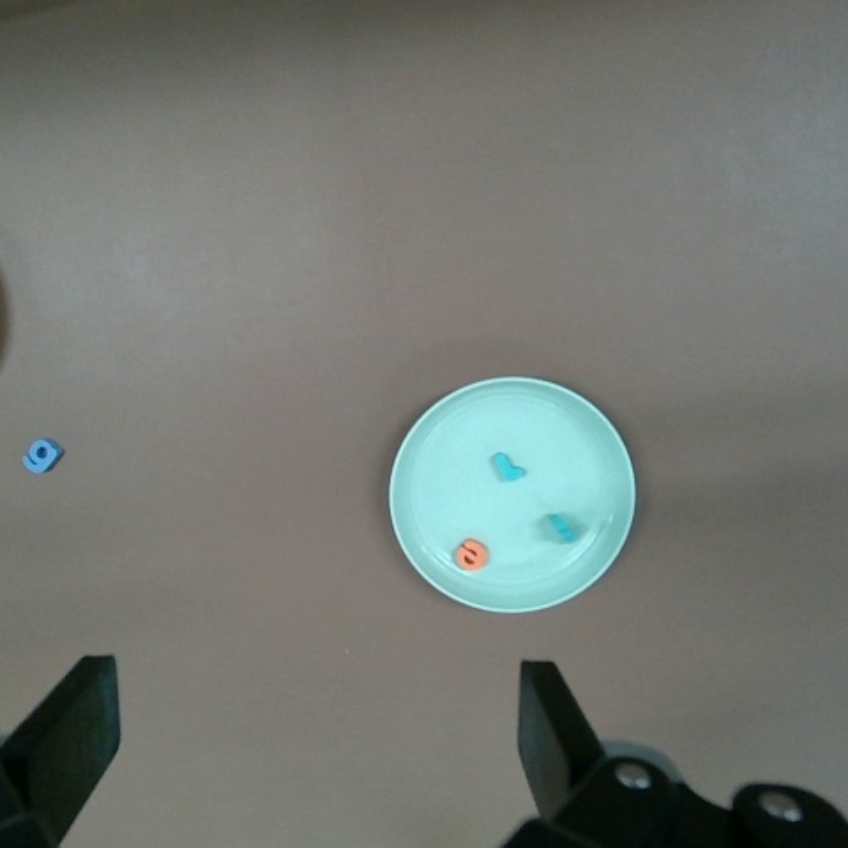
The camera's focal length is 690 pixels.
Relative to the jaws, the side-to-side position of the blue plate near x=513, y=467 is 13.4 centimetres right.
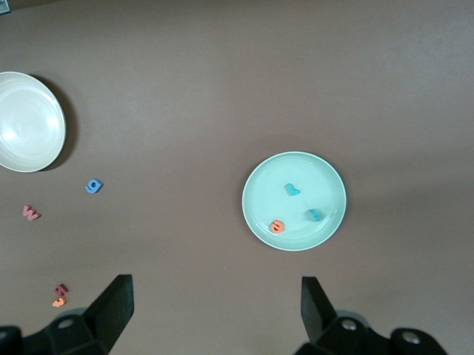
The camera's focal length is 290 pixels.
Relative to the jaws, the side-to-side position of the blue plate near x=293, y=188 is 12.2 centimetres right.
